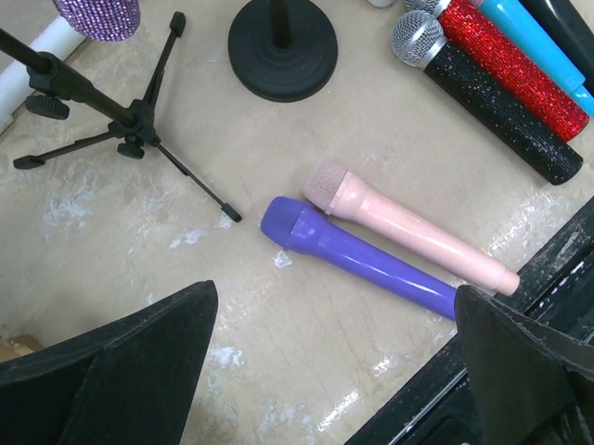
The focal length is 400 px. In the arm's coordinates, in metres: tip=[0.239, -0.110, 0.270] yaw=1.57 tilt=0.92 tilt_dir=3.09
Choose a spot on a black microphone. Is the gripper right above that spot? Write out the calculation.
Black microphone: pixel (422, 46)
Going straight down, the gripper lands at: (329, 268)
Error right in the image ≈ 0.087 m
Error up in the image ≈ 0.212 m
Image right, in the arm's axes = (cos(yaw), sin(yaw)) = (cos(1.57), sin(1.57)) = (0.001, 1.000)
Image up, in the arm's axes = (-sin(yaw), cos(yaw)) = (-1.000, 0.001)
Move = error right × image right + error up × image up = 0.087 × (0.001, 1.000) + 0.212 × (-1.000, 0.001) = (-0.212, 0.087) m
Target = tip + move = (0.239, -0.110) + (-0.212, 0.087) = (0.027, -0.023) m
Distance to move = √((-0.212)² + 0.087²) = 0.229 m
Lined up (within 0.02 m)? 0.229 ≥ 0.02, so no
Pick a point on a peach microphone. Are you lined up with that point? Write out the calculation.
Peach microphone: pixel (337, 190)
Going straight down, the gripper lands at: (329, 268)
Error right in the image ≈ 0.006 m
Error up in the image ≈ 0.072 m
Image right, in the arm's axes = (cos(yaw), sin(yaw)) = (cos(1.57), sin(1.57)) = (0.001, 1.000)
Image up, in the arm's axes = (-sin(yaw), cos(yaw)) = (-1.000, 0.001)
Move = error right × image right + error up × image up = 0.006 × (0.001, 1.000) + 0.072 × (-1.000, 0.001) = (-0.072, 0.006) m
Target = tip + move = (0.239, -0.110) + (-0.072, 0.006) = (0.167, -0.104) m
Distance to move = √((-0.072)² + 0.006²) = 0.072 m
Lined up (within 0.02 m)? 0.072 ≥ 0.02, so no
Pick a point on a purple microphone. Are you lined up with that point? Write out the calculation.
Purple microphone: pixel (105, 19)
Going straight down, the gripper lands at: (329, 268)
Error right in the image ≈ -0.114 m
Error up in the image ≈ 0.129 m
Image right, in the arm's axes = (cos(yaw), sin(yaw)) = (cos(1.57), sin(1.57)) = (0.001, 1.000)
Image up, in the arm's axes = (-sin(yaw), cos(yaw)) = (-1.000, 0.001)
Move = error right × image right + error up × image up = -0.114 × (0.001, 1.000) + 0.129 × (-1.000, 0.001) = (-0.129, -0.114) m
Target = tip + move = (0.239, -0.110) + (-0.129, -0.114) = (0.110, -0.224) m
Distance to move = √((-0.129)² + (-0.114)²) = 0.172 m
Lined up (within 0.02 m)? 0.172 ≥ 0.02, so no
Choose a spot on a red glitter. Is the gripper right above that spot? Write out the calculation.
Red glitter: pixel (471, 31)
Going straight down, the gripper lands at: (329, 268)
Error right in the image ≈ 0.139 m
Error up in the image ≈ 0.234 m
Image right, in the arm's axes = (cos(yaw), sin(yaw)) = (cos(1.57), sin(1.57)) = (0.001, 1.000)
Image up, in the arm's axes = (-sin(yaw), cos(yaw)) = (-1.000, 0.001)
Move = error right × image right + error up × image up = 0.139 × (0.001, 1.000) + 0.234 × (-1.000, 0.001) = (-0.234, 0.139) m
Target = tip + move = (0.239, -0.110) + (-0.234, 0.139) = (0.005, 0.029) m
Distance to move = √((-0.234)² + 0.139²) = 0.272 m
Lined up (within 0.02 m)? 0.272 ≥ 0.02, so no
